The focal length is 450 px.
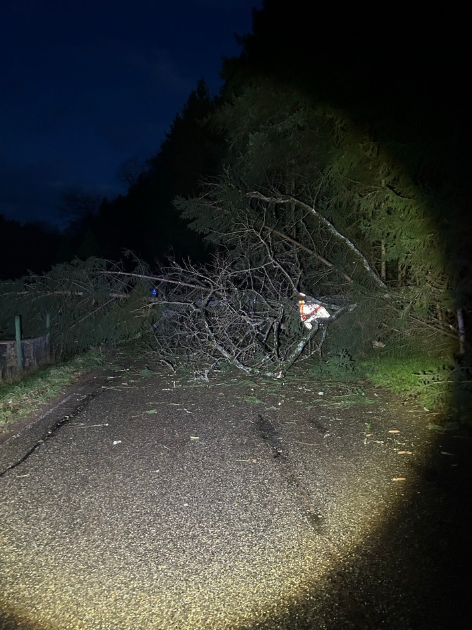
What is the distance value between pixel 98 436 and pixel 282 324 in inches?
186

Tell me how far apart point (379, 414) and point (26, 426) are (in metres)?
4.31

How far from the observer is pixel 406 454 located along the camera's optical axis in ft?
14.3

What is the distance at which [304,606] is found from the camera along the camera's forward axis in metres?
2.40

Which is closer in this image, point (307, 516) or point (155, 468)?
point (307, 516)

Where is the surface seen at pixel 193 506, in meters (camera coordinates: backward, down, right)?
(-3.43, 1.45, -0.33)

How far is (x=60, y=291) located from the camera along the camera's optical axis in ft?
31.4

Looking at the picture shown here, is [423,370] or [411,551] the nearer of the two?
[411,551]

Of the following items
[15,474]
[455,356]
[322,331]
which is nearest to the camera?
[15,474]

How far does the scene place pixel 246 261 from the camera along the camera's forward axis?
981cm

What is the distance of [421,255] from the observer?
6.00 metres

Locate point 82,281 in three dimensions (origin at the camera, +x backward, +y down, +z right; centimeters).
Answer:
(-959, -72, -326)

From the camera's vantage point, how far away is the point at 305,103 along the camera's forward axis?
293 inches

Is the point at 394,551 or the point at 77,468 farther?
the point at 77,468

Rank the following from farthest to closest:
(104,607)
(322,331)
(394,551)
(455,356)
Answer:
(322,331), (455,356), (394,551), (104,607)

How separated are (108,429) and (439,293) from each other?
15.2ft

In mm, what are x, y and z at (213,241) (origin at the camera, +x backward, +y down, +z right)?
(-10766, -1754, -545)

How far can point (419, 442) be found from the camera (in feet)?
15.2

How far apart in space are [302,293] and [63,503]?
19.2ft

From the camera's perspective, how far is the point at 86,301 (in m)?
9.59

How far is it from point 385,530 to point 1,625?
2.34m

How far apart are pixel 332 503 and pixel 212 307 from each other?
560cm

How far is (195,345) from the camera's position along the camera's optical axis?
870 cm
